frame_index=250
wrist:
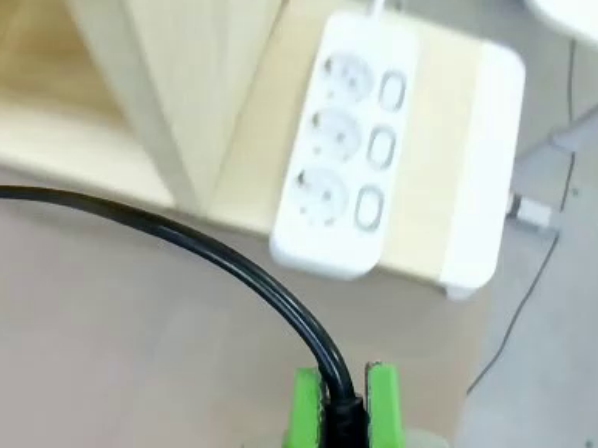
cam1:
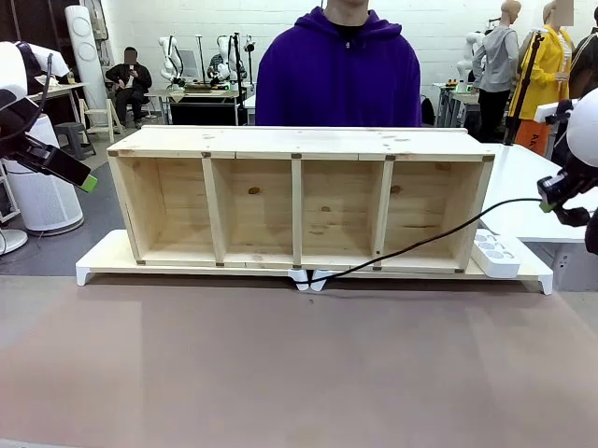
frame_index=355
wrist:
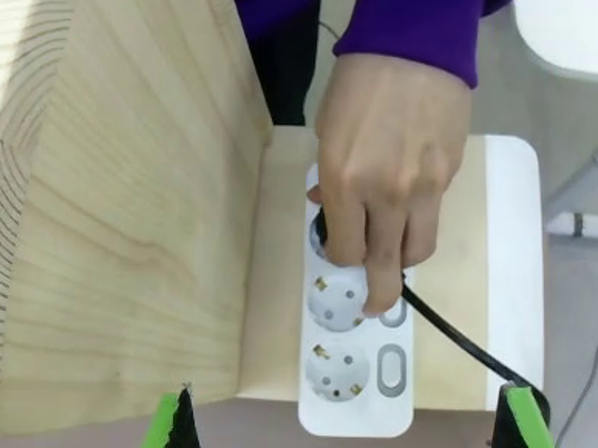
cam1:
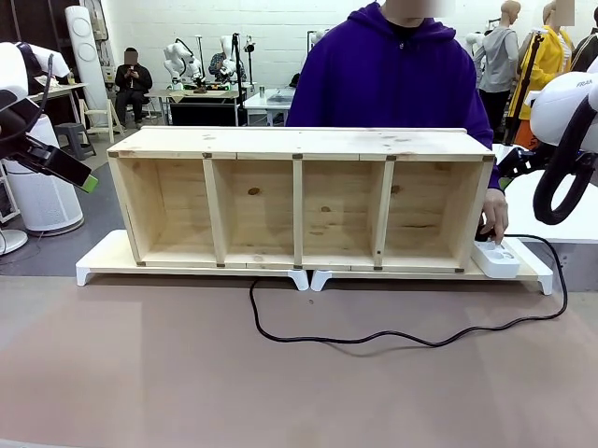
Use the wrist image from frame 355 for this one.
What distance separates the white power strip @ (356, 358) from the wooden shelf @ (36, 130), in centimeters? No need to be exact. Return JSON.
{"value_cm": 25}

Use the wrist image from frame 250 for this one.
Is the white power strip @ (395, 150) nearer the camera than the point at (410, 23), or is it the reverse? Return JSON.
{"value": "white power strip @ (395, 150)"}

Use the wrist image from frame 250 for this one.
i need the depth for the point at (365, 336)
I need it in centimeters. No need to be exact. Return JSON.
{"value_cm": 43}

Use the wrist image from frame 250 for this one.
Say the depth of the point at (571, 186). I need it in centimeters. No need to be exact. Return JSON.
{"value_cm": 143}

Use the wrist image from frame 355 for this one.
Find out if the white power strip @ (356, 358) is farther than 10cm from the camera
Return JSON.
{"value": true}

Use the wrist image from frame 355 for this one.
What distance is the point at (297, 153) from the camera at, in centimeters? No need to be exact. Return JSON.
{"value_cm": 41}

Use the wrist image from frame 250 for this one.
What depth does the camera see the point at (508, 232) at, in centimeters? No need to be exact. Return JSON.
{"value_cm": 138}

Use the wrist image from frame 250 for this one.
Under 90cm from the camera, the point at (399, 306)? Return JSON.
{"value": true}

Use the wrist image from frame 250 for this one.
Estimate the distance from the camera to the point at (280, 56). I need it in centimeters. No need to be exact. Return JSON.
{"value_cm": 41}

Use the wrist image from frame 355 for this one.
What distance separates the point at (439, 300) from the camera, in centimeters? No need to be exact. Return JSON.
{"value_cm": 37}

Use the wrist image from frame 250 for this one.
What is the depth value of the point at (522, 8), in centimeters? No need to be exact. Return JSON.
{"value_cm": 152}

